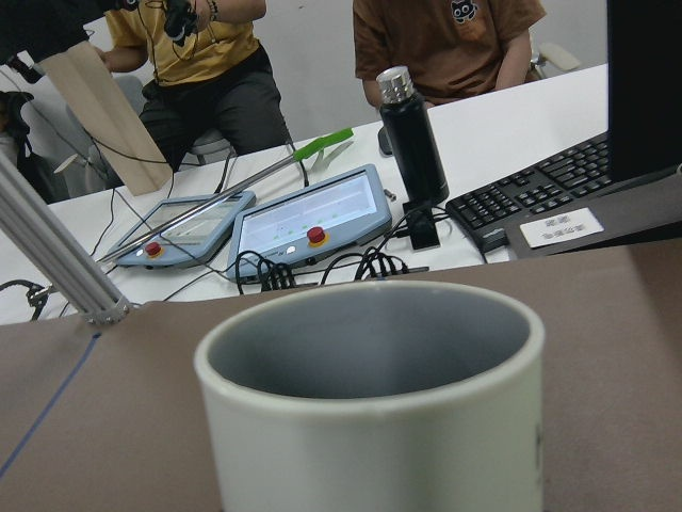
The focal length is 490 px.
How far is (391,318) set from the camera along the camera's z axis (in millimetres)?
155

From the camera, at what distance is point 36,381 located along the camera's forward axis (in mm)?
686

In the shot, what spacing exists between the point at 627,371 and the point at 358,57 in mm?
1309

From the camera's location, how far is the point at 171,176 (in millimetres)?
1284

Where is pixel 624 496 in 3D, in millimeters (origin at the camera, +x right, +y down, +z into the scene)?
(190, 163, 329)

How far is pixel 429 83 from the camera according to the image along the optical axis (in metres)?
1.47

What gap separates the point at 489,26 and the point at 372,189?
80.1cm

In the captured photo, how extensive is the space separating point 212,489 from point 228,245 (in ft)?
1.77

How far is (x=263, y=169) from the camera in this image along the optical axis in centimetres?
112.5

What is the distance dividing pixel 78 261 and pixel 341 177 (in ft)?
1.54

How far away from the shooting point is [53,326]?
79.1 centimetres

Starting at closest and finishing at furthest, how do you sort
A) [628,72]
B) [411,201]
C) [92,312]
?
1. [628,72]
2. [92,312]
3. [411,201]

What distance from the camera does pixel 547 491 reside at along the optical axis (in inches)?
13.74

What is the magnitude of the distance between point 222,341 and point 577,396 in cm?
35.3

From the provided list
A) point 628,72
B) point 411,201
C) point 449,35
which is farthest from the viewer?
point 449,35

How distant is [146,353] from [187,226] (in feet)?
1.36

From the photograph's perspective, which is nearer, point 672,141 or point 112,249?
point 672,141

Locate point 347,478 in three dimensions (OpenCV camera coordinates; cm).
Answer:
(0.1, 4.5, 9.8)

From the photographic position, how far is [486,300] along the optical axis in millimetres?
142

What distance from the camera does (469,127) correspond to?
95.2 centimetres

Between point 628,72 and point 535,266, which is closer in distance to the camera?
point 628,72

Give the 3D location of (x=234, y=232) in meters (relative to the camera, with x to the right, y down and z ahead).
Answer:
(-0.200, -0.042, 0.923)

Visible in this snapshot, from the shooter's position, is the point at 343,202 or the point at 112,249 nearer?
the point at 343,202
